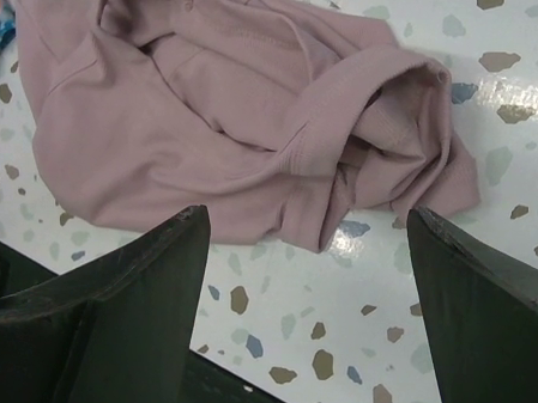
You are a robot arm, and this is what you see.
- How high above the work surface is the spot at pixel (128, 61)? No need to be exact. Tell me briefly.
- It's 24mm up.
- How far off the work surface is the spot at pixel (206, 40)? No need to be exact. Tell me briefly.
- Its height is 32mm.
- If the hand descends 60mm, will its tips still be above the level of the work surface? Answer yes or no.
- yes
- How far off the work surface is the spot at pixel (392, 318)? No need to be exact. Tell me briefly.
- It's 0mm up.
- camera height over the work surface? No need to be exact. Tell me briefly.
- The camera is at 278mm.
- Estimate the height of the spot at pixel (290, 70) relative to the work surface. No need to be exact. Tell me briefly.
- It's 25mm up.
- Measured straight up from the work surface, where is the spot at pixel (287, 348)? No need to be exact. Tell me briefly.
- Its height is 0mm.
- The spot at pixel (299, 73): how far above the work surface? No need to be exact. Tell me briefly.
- Its height is 24mm.
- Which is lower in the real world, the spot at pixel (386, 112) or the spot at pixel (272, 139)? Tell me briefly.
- The spot at pixel (272, 139) is lower.
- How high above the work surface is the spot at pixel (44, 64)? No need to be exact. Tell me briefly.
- Its height is 22mm.
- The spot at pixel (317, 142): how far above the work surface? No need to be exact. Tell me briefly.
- Its height is 55mm.
